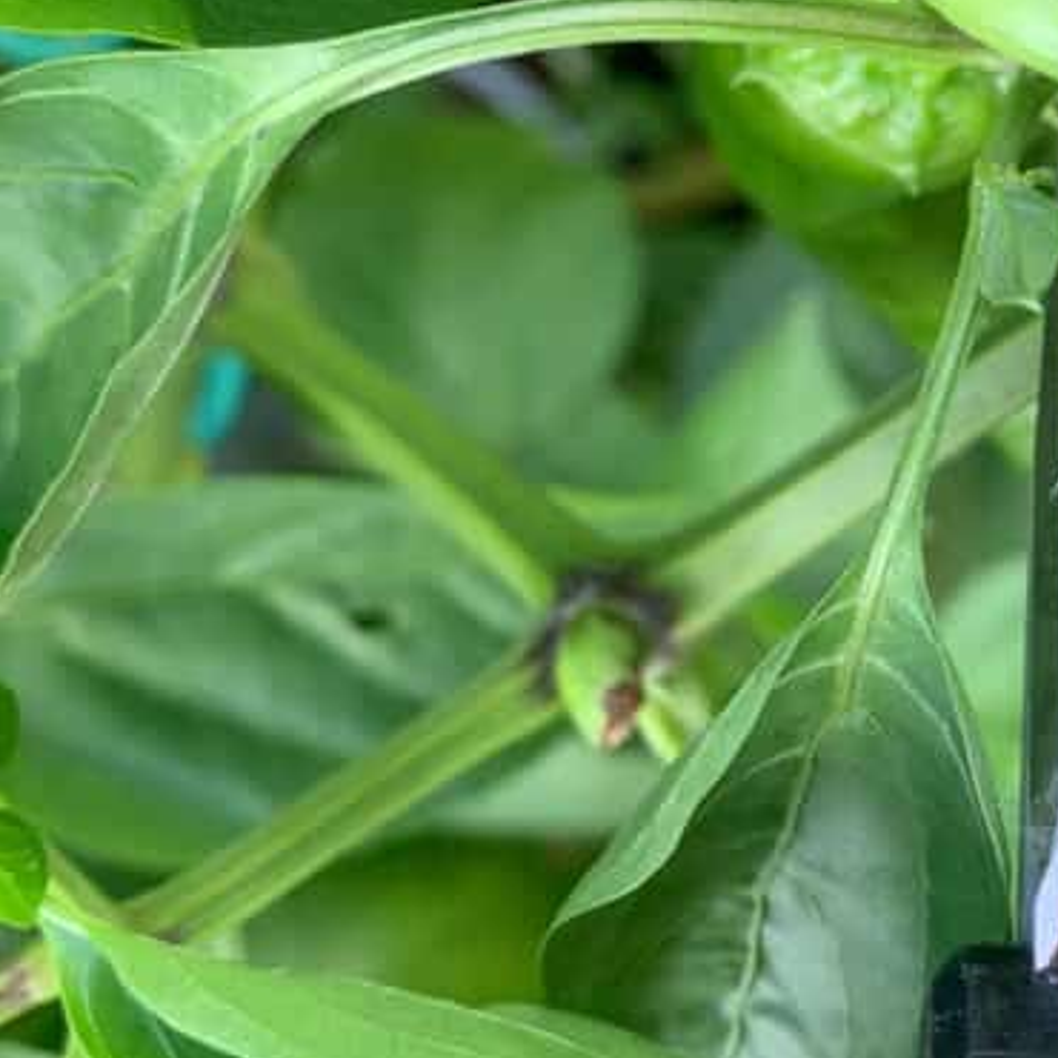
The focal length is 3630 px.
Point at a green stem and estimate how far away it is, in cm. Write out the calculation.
Position in the image: (613, 32)
Endpoints: (267, 118), (976, 44)
Size in the image = √((976 − 267)² + (118 − 44)²) = 713 px
True size ≈ 4.3 cm
Depth = focal length × true size ÷ size in the image = 3630 × 4.3 ÷ 713 = 21.9 cm
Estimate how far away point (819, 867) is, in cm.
23.0
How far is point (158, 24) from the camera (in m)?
0.221
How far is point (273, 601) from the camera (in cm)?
31.7
